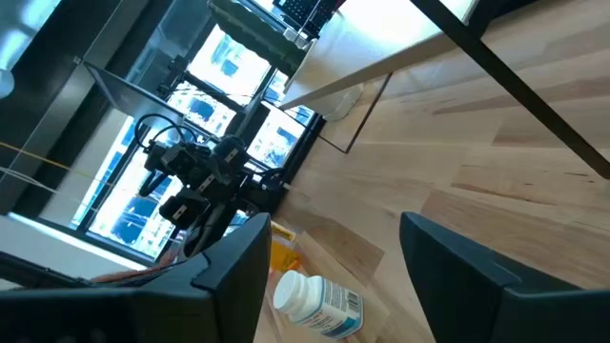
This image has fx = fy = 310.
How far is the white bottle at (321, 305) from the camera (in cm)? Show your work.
Real span ~ 9.4 cm
Edge pixels: (276, 287), (362, 322)
Span in the image = sqrt((362 - 276)**2 + (322 - 287)**2) = 93 px
Distance = focal length * real span / span in the image = 310 * 9.4 / 93 = 31.3 cm
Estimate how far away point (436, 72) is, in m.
0.46
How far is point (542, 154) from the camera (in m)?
0.25
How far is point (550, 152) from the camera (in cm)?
24.1
